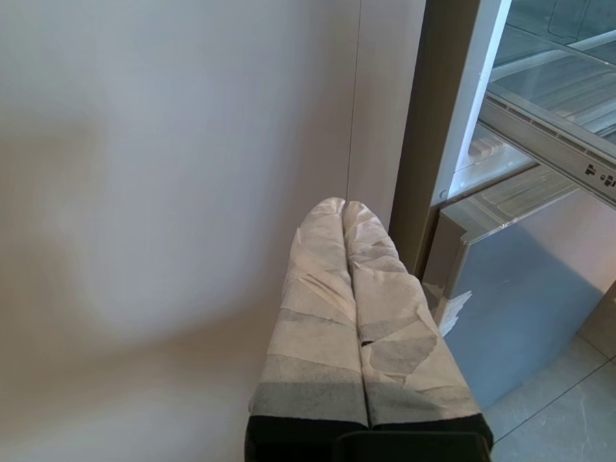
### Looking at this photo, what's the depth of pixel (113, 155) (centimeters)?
It's about 28.6 cm away.

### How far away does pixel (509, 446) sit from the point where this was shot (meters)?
1.048 m, roughly.

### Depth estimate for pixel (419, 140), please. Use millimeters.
470 mm.

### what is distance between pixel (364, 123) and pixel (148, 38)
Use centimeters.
About 20.0 cm apart.

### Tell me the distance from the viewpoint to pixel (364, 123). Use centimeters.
It's roughly 39.7 cm from the lens.

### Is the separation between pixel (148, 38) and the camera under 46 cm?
yes

